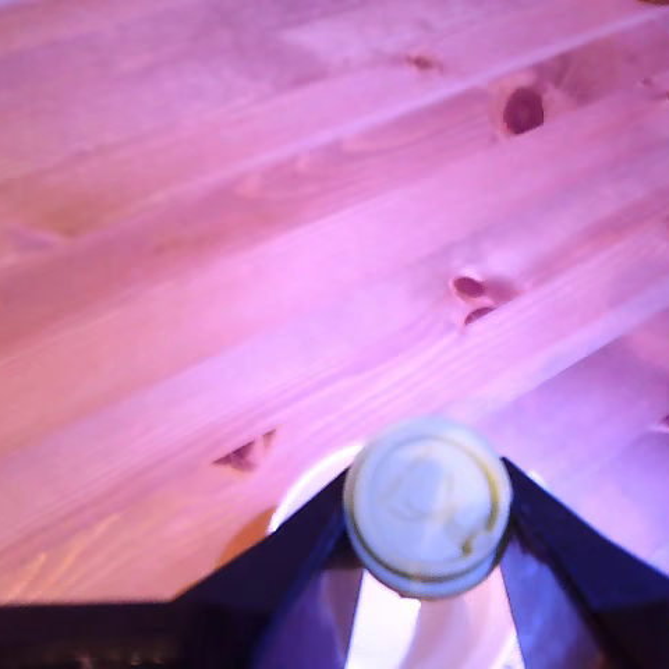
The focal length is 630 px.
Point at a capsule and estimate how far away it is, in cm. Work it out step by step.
Position in the image: (428, 508)
Edge pixels: (427, 418), (427, 598)
Apparent size = 598 − 418 = 180 px
Physical size ≈ 3.2 cm
Depth = focal length × physical size / apparent size = 630 × 3.2 / 180 = 11.2 cm
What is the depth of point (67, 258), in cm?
31.8
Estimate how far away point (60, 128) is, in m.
0.353
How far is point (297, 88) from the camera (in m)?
0.387
